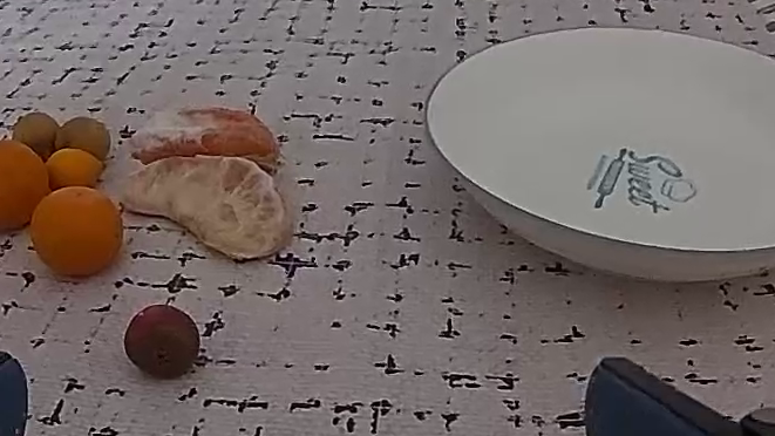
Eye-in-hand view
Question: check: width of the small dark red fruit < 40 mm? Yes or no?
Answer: Yes

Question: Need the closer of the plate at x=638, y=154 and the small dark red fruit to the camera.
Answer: The small dark red fruit

